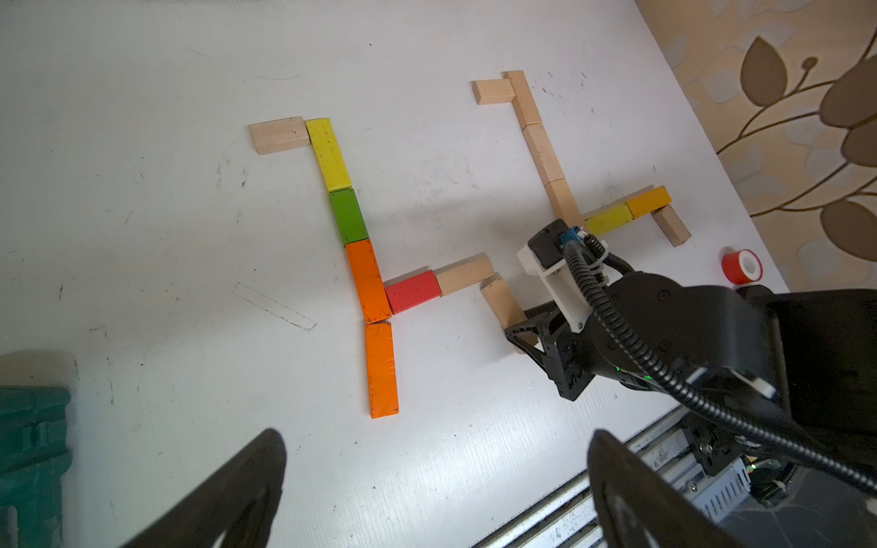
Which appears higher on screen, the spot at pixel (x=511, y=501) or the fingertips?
The fingertips are higher in the image.
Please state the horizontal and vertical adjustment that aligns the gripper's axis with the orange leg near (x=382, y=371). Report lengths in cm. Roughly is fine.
To line the gripper up with the orange leg near (x=382, y=371) in its own frame, it should move 6 centimetres to the left and 14 centimetres down.
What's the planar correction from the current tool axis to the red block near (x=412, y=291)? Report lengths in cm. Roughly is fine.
The sideways and vertical offset from the gripper's axis to the red block near (x=412, y=291) is 3 centimetres to the left and 9 centimetres down.
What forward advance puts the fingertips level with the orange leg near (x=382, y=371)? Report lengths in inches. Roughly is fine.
That'd be 7 inches.
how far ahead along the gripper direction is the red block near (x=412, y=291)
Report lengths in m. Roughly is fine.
About 0.24 metres along the axis.
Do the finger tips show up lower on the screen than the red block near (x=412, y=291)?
Yes.
